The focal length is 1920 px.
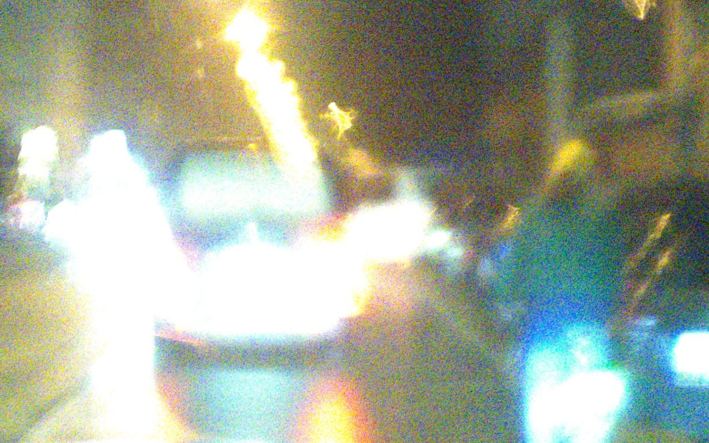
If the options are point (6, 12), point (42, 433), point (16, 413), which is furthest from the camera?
point (6, 12)

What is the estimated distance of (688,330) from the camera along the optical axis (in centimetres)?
986

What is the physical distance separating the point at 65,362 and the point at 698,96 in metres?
30.1

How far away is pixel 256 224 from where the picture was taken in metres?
17.1

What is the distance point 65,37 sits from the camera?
77.1 m

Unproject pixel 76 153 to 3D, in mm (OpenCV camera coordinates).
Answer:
(-11335, -2758, 78115)

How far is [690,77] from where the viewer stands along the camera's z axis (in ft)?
148

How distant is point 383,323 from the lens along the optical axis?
55.9ft

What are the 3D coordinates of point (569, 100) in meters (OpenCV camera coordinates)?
(7.77, -4.33, 69.89)

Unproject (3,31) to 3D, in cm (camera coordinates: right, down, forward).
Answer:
(-1394, -752, 7602)

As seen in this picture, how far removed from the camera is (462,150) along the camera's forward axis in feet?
121

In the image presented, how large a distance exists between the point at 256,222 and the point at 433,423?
14.5 ft

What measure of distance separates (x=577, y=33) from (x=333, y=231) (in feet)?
176

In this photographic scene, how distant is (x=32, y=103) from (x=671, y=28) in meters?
36.6

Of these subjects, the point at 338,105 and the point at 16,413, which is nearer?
the point at 16,413

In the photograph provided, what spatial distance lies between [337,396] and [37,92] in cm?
6345

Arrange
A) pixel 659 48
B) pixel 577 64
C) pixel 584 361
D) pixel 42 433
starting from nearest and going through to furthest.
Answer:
pixel 584 361
pixel 42 433
pixel 659 48
pixel 577 64

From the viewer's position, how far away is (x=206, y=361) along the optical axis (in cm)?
1694

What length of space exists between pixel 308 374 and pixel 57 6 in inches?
2440

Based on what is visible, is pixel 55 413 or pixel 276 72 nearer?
pixel 55 413

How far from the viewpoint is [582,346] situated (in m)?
8.78

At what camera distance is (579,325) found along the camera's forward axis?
28.6ft

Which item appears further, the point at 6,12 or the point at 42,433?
the point at 6,12
